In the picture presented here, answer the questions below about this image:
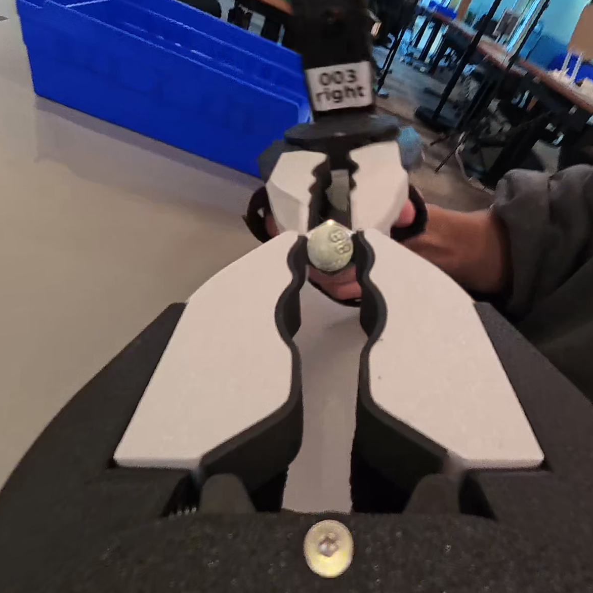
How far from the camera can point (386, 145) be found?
0.712ft

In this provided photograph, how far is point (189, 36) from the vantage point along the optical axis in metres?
0.554

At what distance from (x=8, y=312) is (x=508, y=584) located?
297 millimetres

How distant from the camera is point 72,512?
0.062 meters

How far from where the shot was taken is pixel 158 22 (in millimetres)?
548

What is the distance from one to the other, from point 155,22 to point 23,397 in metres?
0.533

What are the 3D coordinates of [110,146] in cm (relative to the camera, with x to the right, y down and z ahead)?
(-18.8, -15.7, 42.9)

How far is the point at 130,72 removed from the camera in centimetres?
41.0

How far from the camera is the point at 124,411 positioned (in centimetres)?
7.5

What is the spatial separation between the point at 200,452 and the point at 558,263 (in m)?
0.443

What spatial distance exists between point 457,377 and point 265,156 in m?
0.191

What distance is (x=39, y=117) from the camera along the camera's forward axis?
0.426 m

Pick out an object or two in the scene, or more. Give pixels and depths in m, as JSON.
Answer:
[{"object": "blue bin", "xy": [164, 73], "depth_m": 0.403}, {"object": "silver bolt", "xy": [329, 252], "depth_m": 0.132}]

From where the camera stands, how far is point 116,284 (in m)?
0.308

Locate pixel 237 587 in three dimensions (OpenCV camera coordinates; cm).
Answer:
(-0.6, 3.2, 4.9)
